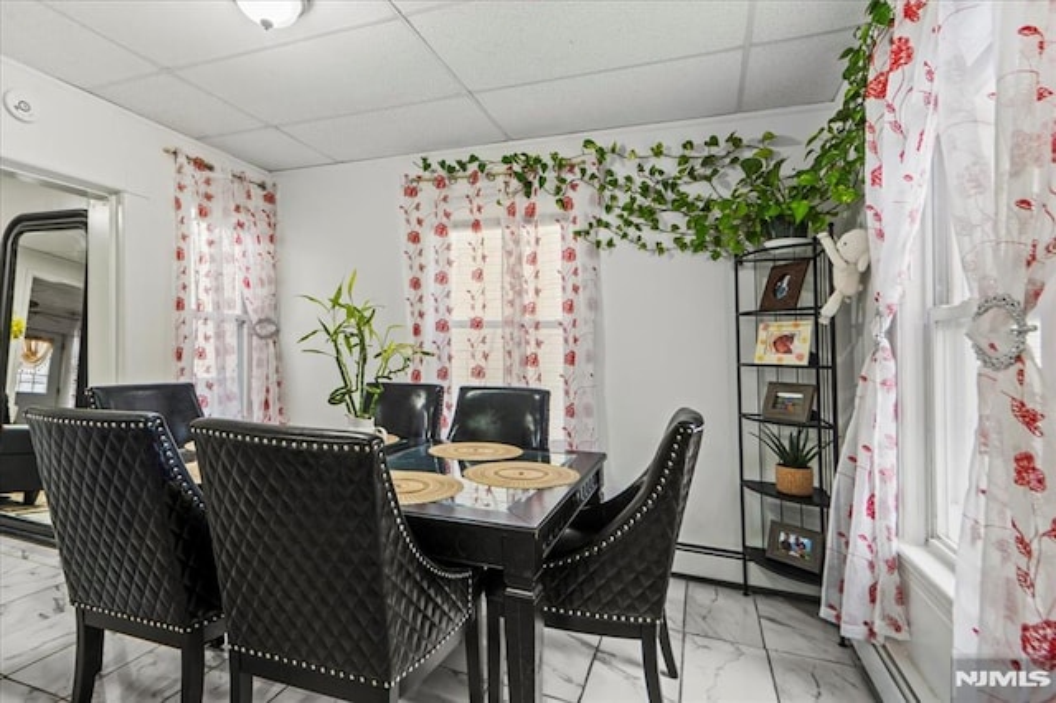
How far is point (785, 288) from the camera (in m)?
2.527
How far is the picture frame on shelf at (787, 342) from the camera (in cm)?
248.4
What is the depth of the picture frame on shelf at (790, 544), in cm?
245.3
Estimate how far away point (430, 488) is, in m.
1.722
